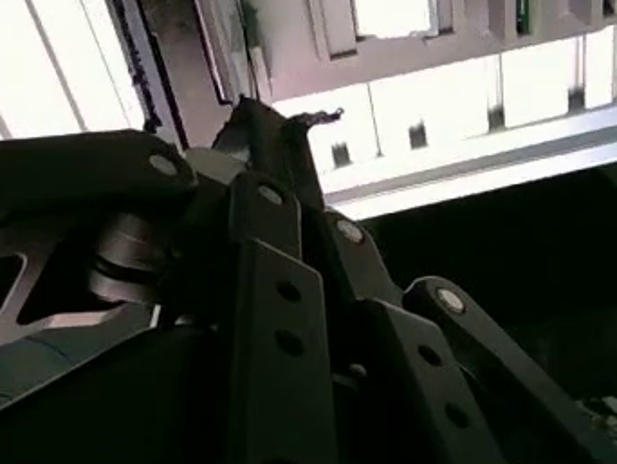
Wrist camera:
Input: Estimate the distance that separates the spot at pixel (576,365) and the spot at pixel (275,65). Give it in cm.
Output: 100
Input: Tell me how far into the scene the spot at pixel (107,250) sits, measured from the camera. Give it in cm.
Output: 11
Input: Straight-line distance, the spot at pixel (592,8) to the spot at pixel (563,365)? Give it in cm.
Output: 96
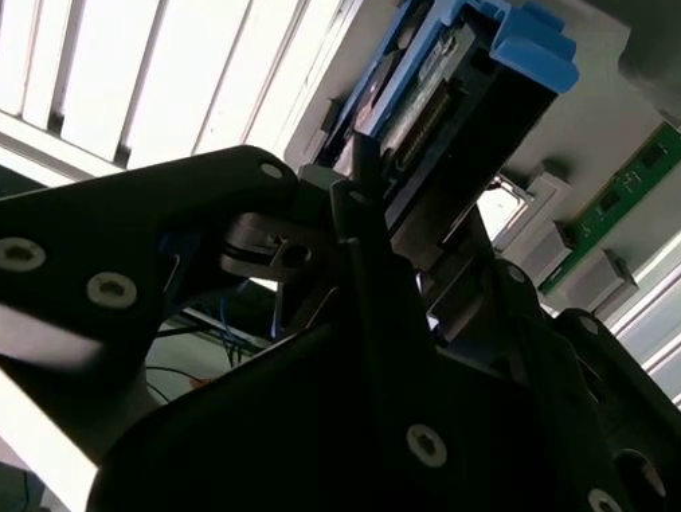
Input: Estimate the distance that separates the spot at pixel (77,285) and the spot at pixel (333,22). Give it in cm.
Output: 22
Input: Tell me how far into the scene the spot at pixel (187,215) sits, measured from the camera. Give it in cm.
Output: 9
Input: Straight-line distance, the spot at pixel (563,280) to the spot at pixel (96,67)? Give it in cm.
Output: 27
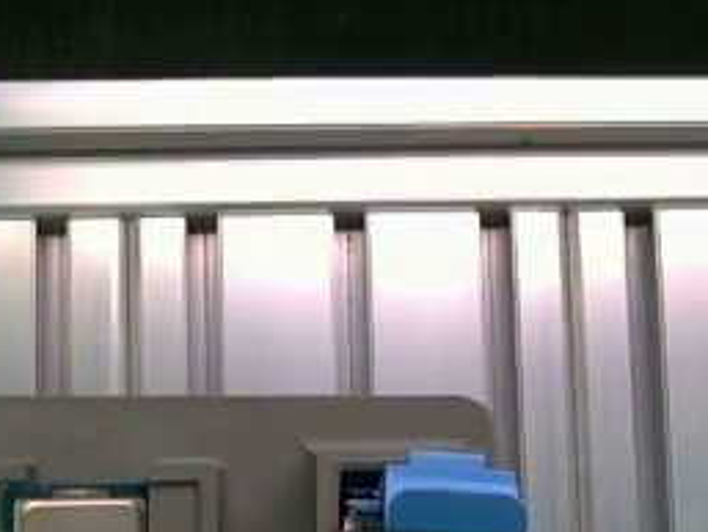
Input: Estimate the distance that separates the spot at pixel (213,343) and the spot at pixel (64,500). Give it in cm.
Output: 6
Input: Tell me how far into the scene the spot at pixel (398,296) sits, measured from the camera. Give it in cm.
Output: 30
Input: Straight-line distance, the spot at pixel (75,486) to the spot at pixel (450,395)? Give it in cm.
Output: 10
